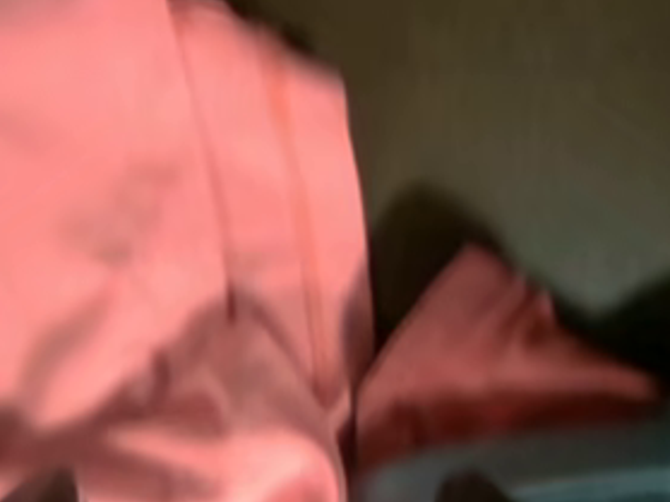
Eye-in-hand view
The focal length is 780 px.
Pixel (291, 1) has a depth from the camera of 20.7 cm.
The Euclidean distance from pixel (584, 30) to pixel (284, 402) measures 13.5 cm.
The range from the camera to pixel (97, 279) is 22.4 cm.
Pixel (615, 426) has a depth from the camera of 21.7 cm.
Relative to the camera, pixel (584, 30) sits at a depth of 21.5 cm.
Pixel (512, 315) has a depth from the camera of 20.9 cm.
